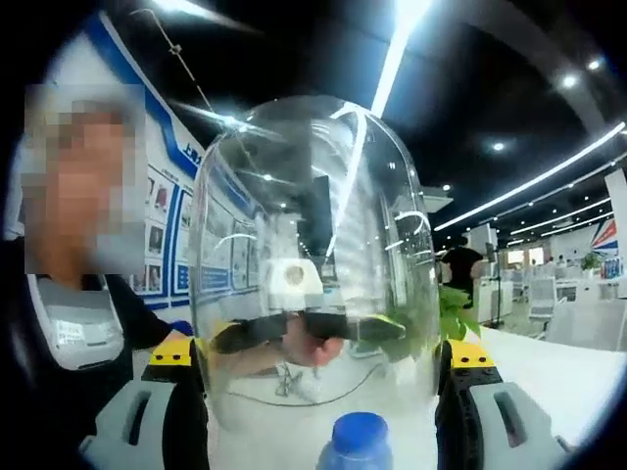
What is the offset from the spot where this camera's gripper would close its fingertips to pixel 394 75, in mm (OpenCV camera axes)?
(572, -1375, 1070)

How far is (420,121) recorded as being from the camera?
6.579ft

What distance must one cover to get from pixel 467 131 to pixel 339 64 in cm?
178.9

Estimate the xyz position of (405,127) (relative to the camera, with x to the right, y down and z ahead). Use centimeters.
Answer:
(104.0, -140.2, 216.1)

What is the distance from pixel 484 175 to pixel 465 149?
0.798 metres

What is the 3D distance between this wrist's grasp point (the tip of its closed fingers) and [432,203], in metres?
4.047

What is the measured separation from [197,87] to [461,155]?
3439 millimetres

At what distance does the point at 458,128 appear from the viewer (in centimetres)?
190.9

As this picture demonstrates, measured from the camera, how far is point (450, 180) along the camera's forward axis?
116.46 inches

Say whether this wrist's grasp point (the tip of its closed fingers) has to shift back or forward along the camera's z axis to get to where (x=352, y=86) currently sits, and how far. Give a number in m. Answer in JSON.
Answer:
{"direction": "forward", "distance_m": 1.533}

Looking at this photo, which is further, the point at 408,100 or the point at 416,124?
the point at 416,124

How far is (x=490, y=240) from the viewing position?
314.8cm

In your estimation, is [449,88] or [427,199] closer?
[449,88]

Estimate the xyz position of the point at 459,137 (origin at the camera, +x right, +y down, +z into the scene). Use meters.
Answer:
(1.819, -1.351, 2.032)

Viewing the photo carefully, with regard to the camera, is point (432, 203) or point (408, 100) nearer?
point (408, 100)

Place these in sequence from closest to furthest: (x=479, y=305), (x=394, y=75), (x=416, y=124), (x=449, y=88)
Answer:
(x=394, y=75)
(x=449, y=88)
(x=416, y=124)
(x=479, y=305)

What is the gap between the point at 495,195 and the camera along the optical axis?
9.466 feet

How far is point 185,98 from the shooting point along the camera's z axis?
142.8 cm

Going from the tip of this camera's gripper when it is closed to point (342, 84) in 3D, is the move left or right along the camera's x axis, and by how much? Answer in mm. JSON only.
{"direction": "right", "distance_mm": 198}

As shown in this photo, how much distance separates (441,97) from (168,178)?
2.906 meters

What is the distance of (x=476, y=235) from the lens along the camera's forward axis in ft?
11.420

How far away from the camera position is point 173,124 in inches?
55.85

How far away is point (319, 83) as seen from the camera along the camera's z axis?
1665mm

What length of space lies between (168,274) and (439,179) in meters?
3.989

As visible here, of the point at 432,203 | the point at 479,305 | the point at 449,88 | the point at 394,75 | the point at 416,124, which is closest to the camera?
the point at 394,75

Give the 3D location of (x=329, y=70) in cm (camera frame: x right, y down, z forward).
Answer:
(7.7, -162.1, 148.0)

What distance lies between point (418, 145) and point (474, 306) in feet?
9.304
